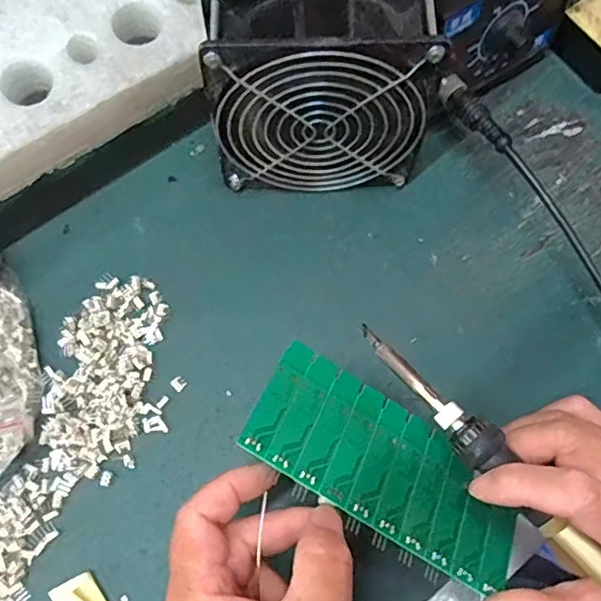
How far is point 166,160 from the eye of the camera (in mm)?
389

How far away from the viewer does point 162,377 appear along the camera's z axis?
1.088 feet

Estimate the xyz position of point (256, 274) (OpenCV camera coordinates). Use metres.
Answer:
(-0.027, -0.016, 0.360)

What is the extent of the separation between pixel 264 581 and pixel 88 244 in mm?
235

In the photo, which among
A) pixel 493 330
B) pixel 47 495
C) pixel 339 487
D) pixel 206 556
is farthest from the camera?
pixel 493 330

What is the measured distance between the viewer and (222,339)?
0.34 meters

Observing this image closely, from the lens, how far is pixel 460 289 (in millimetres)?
358

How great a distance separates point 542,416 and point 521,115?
22.5cm

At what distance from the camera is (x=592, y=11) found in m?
0.41

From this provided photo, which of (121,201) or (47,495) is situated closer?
(47,495)

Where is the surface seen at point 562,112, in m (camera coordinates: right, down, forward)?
(0.178, -0.127, 0.403)

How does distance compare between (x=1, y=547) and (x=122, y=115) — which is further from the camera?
(x=122, y=115)

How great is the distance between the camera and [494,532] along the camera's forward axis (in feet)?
0.89

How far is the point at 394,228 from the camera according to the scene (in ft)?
1.22

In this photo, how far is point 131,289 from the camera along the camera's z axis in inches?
13.74

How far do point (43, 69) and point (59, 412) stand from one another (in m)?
0.19

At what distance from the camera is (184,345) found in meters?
0.34

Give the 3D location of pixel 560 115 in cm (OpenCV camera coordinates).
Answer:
(17.7, -12.6, 40.3)

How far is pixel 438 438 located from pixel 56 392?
0.695 ft

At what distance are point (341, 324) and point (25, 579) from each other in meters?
0.22

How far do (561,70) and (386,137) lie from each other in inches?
6.73

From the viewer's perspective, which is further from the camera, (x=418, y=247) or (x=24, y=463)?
(x=418, y=247)

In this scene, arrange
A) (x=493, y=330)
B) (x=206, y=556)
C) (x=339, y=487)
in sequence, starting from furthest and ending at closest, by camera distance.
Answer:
1. (x=493, y=330)
2. (x=339, y=487)
3. (x=206, y=556)
